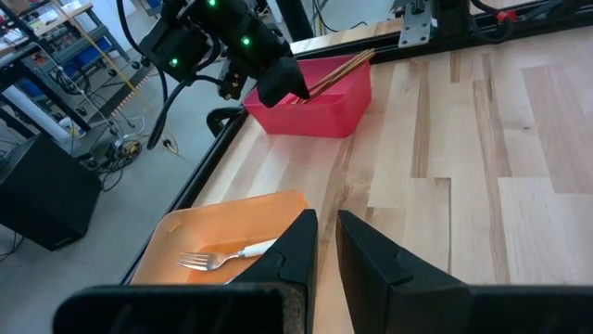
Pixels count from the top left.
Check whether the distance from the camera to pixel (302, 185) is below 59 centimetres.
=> yep
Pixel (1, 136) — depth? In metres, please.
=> 2.459
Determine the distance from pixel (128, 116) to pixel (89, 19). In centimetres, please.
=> 183.2
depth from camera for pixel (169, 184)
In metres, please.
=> 2.110
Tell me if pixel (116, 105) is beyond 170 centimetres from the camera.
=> yep
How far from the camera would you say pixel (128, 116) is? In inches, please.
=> 127.4
